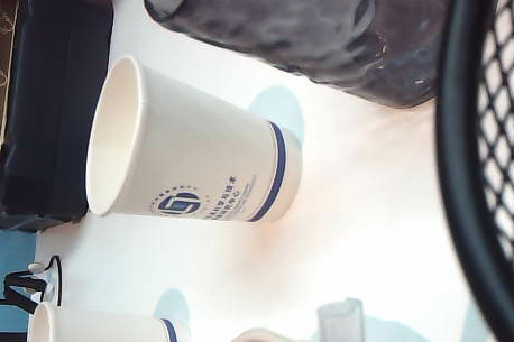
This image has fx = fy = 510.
Query: How much length does the paper cup at [173, 151] have (meters)? Number only.
Result: 0.104
Query: What's the actual width across the paper cup at [173, 151] (meters)? Number only.
Result: 0.058
Query: What's the z-distance of the paper cup at [173, 151] from the camera (meters)? Number only.
Result: 0.213
